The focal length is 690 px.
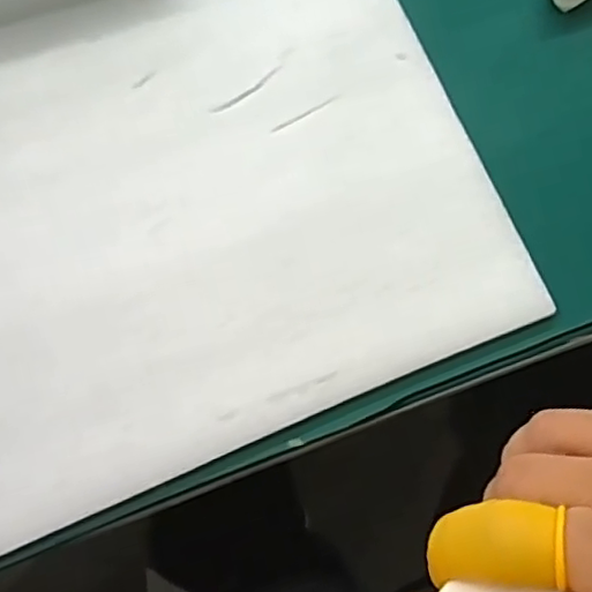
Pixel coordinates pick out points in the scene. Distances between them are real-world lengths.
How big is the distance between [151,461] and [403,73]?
0.223 meters

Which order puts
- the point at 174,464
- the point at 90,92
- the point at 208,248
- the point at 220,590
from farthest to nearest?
1. the point at 220,590
2. the point at 90,92
3. the point at 208,248
4. the point at 174,464

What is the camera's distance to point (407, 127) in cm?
34.7

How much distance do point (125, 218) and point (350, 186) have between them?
109 mm

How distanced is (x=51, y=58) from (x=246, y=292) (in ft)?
0.559

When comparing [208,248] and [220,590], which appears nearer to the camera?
[208,248]

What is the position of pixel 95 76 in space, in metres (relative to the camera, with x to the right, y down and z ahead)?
(-0.099, -0.115, 0.387)

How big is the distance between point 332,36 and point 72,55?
136mm

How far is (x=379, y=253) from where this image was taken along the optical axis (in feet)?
1.077

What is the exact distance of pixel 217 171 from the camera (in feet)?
1.174

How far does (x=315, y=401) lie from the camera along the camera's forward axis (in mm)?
314

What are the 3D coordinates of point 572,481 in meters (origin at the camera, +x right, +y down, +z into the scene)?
(0.081, 0.055, 0.193)

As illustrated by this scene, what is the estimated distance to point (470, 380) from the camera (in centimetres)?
32.3

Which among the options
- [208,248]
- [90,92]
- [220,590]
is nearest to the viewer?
[208,248]

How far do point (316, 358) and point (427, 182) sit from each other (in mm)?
102

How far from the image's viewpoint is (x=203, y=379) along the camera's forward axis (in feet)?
1.066

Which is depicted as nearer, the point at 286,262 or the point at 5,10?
the point at 286,262

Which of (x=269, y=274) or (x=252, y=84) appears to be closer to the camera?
(x=269, y=274)

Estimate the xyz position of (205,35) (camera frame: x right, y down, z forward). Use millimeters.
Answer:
(-45, -140, 383)

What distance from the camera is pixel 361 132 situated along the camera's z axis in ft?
1.153

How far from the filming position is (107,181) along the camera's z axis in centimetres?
36.5

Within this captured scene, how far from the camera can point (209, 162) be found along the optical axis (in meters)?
0.360

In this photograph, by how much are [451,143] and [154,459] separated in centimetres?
20.1
